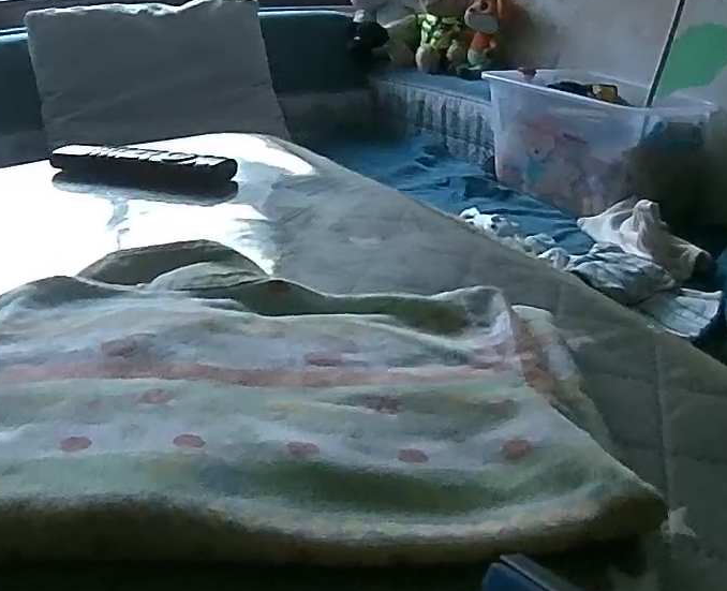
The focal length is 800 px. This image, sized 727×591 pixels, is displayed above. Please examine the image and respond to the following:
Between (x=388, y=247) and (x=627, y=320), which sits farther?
(x=388, y=247)

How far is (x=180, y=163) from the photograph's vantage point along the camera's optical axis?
23.10 inches

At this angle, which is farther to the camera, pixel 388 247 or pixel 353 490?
pixel 388 247

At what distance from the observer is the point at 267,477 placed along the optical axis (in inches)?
9.06

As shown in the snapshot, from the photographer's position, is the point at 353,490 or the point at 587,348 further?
the point at 587,348

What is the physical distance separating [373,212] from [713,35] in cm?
103.6

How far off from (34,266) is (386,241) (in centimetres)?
21.0

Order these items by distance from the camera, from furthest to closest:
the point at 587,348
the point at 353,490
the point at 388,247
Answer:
the point at 388,247, the point at 587,348, the point at 353,490

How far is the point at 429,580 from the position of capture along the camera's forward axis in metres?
0.219

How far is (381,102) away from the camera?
2186 millimetres

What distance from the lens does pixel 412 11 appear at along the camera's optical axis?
2.246 meters

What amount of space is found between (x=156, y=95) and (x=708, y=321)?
1.369m

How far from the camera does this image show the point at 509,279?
17.20 inches

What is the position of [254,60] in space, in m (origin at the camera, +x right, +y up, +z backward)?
(-0.264, 0.606, -1.972)

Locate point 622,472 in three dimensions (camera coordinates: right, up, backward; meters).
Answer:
(0.083, -0.053, -0.236)

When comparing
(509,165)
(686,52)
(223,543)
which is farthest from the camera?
(509,165)

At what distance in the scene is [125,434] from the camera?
238 millimetres

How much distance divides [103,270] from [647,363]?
265 mm

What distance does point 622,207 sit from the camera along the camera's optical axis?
4.674 ft

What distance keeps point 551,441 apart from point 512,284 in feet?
0.608

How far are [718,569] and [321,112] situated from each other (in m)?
2.025

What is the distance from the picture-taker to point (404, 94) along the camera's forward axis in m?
2.085

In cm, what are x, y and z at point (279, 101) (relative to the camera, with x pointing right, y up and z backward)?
(-21.7, 52.8, -210.8)
